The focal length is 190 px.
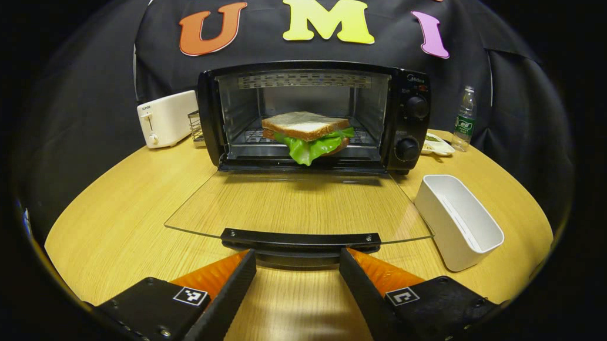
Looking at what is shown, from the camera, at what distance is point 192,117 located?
37.4 cm

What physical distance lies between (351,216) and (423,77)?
227mm

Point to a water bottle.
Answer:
[465,117]

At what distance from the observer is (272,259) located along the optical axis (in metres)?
0.139

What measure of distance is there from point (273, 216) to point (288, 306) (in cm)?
11.8

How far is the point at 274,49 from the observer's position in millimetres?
494

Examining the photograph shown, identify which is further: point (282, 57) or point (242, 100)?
point (282, 57)

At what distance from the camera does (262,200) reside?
0.236 m

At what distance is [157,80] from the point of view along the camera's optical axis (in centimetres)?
50.1

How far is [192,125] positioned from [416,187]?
0.488 metres

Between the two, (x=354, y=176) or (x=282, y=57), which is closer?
(x=354, y=176)

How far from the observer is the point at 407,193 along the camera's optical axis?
0.786 feet

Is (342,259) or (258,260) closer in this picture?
(342,259)

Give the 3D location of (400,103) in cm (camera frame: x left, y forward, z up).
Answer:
(-12.5, 20.4, 9.9)

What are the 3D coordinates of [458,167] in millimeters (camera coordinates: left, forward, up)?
(-337, 307, 9)

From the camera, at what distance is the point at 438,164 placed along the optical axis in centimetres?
31.9

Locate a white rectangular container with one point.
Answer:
(459, 221)

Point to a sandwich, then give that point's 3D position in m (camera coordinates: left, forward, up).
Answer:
[306,131], at (-0.004, 0.233, 0.056)

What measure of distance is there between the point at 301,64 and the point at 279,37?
466 millimetres

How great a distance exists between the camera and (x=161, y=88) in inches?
20.61

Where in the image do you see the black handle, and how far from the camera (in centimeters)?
[300,240], 14.0 centimeters

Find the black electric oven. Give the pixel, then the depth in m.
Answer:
[409,115], 0.211 m

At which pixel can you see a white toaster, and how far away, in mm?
(165,118), 362 mm
